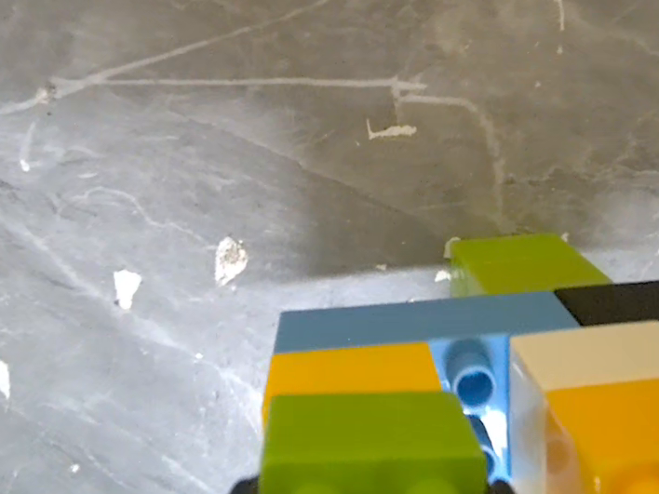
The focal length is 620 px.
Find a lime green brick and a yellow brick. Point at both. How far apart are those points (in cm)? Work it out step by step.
Lime green brick: pixel (369, 461), depth ≈ 8.4 cm
Yellow brick: pixel (394, 368), depth ≈ 11.3 cm
Offset in the image plane ≈ 0.6 cm
Depth offset = 11.3 − 8.4 = 2.9 cm
Straight-line distance = √(offset in the image plane² + depth offset²) = √(0.6² + 2.9²) = 3.0 cm
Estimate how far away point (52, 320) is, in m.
0.176
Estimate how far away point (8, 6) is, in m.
0.160
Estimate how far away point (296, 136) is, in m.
0.172
